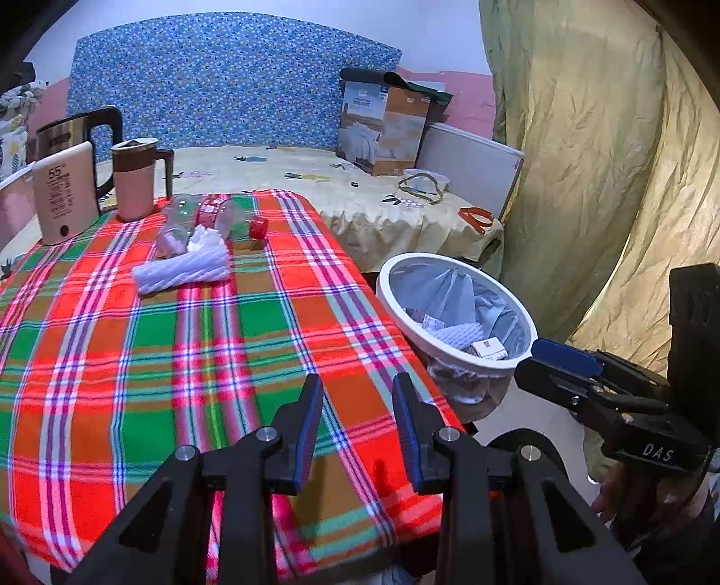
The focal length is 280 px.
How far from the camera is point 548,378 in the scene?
0.117 meters

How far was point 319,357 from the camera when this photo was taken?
0.233m

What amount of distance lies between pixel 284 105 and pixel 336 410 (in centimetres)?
159.6

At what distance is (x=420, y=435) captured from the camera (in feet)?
0.261

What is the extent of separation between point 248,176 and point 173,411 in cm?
95.4

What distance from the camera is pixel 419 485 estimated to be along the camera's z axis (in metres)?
0.064

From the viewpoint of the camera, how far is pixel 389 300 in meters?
0.317

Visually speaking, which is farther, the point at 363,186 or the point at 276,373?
the point at 363,186

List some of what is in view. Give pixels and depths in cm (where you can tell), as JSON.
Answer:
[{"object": "white bin", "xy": [455, 360], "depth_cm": 26.8}, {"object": "pink jug", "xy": [135, 178], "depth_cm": 30.6}, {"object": "plaid tablecloth", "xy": [158, 360], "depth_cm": 18.4}, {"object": "red cap", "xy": [258, 228], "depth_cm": 32.8}, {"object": "yellow curtain", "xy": [585, 158]}, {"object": "cardboard box", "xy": [383, 128], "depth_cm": 114.0}]

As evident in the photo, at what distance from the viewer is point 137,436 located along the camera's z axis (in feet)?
0.432

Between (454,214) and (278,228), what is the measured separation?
2.608 ft

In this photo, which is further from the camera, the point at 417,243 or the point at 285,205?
the point at 417,243

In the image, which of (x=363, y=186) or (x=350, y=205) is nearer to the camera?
(x=350, y=205)

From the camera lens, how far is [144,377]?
0.168 metres

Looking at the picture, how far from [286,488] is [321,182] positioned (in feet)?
3.358

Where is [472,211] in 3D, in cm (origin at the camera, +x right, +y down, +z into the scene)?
(47.3, -40.4, 101.3)

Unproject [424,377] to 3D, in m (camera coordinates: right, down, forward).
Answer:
(0.061, 0.061, 0.242)

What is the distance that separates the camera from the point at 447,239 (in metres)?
0.934
